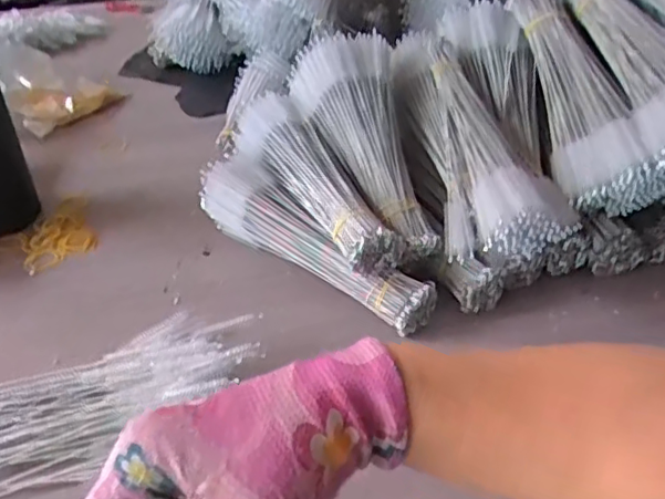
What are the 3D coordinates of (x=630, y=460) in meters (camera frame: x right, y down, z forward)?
(0.119, 0.084, 0.265)

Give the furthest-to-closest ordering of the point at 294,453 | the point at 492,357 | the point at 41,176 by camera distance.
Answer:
the point at 41,176 → the point at 492,357 → the point at 294,453

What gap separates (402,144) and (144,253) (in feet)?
0.894

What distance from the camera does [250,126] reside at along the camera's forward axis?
680 mm

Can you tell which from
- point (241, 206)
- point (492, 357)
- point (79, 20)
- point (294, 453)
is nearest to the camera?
point (294, 453)

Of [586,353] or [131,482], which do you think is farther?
[586,353]

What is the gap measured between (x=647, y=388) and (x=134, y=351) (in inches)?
15.39

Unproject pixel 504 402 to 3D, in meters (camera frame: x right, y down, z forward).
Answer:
(0.067, 0.060, 0.261)

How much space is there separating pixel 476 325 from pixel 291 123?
265 mm

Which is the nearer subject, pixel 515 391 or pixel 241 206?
pixel 515 391

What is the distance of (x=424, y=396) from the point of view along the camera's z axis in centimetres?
25.9

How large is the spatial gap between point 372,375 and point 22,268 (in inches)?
19.67

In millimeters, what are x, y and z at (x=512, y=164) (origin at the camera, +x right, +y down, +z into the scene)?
(150, -71, 553)

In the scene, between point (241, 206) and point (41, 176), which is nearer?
point (241, 206)

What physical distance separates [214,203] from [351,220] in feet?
0.525

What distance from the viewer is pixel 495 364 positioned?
0.261 metres

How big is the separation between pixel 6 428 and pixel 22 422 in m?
0.011

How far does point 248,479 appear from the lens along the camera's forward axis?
23.3cm

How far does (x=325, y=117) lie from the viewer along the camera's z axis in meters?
0.655

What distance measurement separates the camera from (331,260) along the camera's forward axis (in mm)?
582

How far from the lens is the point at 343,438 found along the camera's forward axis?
24.7 cm

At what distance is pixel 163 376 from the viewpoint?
0.492m

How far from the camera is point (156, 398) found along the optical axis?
18.93 inches
